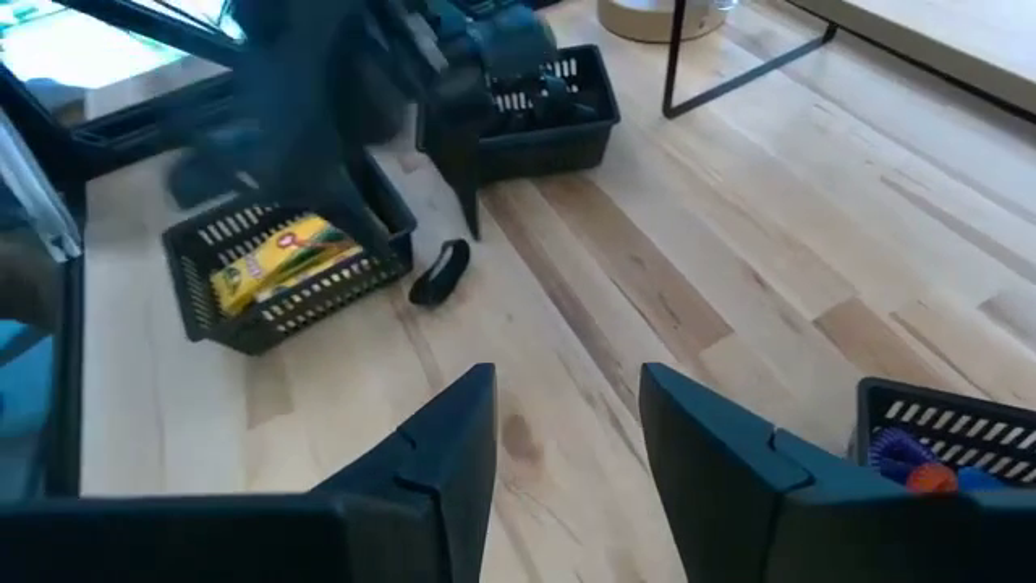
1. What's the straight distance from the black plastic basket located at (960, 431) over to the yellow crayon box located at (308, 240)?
My estimate is 39.9 cm.
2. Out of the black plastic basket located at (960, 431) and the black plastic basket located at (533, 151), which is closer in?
That would be the black plastic basket located at (960, 431).
